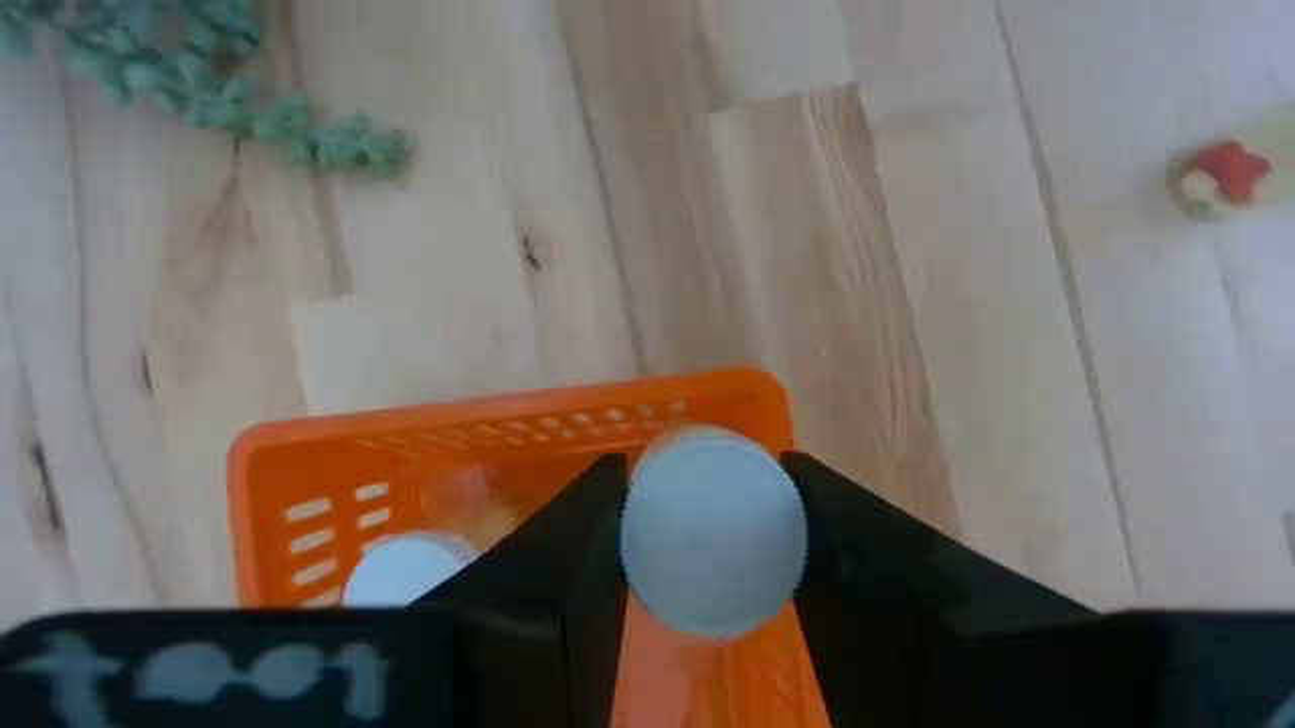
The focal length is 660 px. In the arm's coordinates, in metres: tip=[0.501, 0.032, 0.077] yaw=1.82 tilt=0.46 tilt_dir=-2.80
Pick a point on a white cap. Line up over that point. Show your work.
White cap: at (713, 530)
Going straight down, the gripper lands at: (712, 484)
Gap right in the image ~ -0.001 m
Gap up in the image ~ -0.004 m
Image right, in the arm's axes = (cos(yaw), sin(yaw)) = (cos(1.82), sin(1.82)) = (-0.247, 0.969)
Image up, in the arm's axes = (-sin(yaw), cos(yaw)) = (-0.969, -0.247)
Move = gap right * image right + gap up * image up = -0.001 * (-0.247, 0.969) + (-0.004) * (-0.969, -0.247) = (0.004, 0.000) m
New position = tip + move = (0.501, 0.032) + (0.004, 0.000) = (0.505, 0.032) m
Distance to move = sqrt(0.004**2 + 0.000**2) = 0.004 m
Lined up before the move (within 0.02 m)? 0.004 < 0.02, so yes
